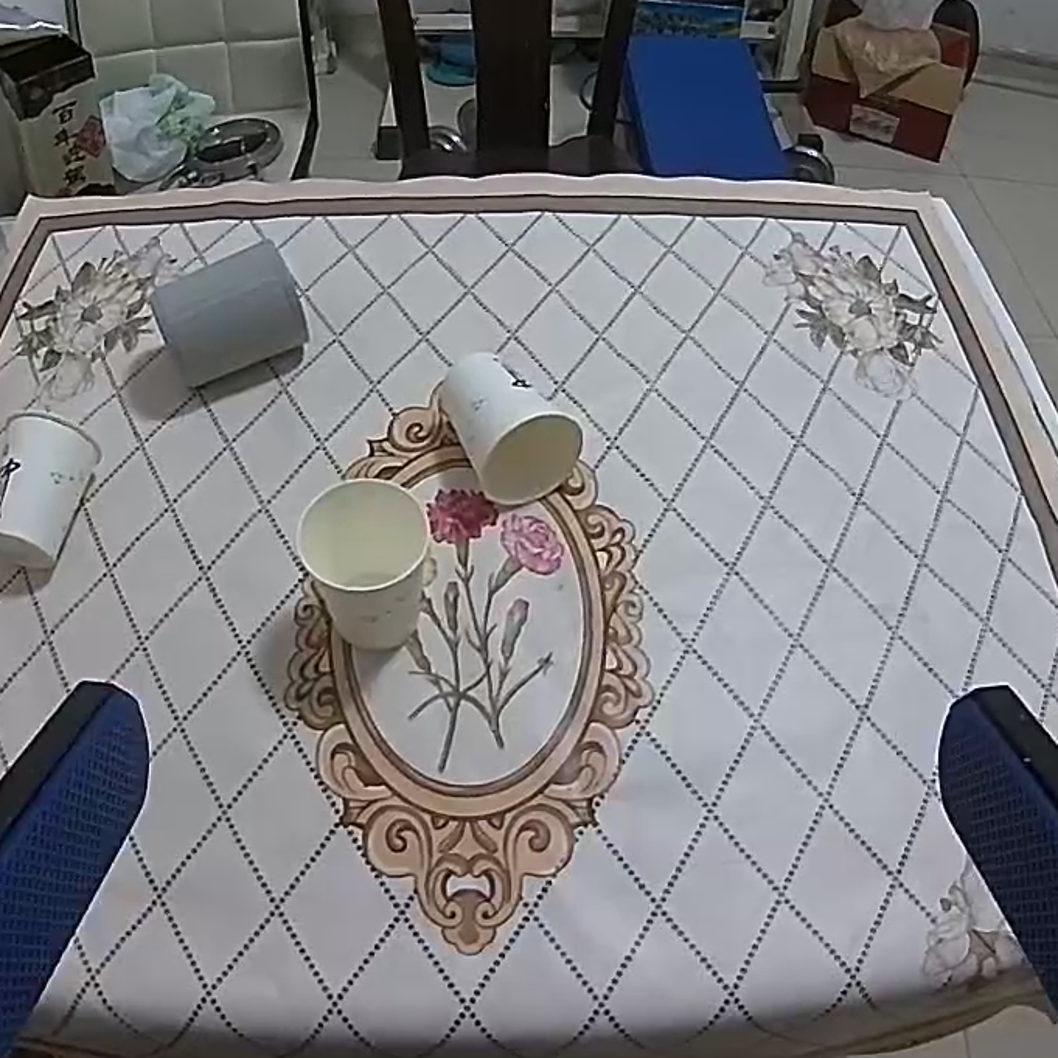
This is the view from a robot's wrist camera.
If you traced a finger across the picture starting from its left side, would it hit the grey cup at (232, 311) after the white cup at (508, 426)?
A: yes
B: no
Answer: B: no
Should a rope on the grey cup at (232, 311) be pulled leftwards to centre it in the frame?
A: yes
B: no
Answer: B: no
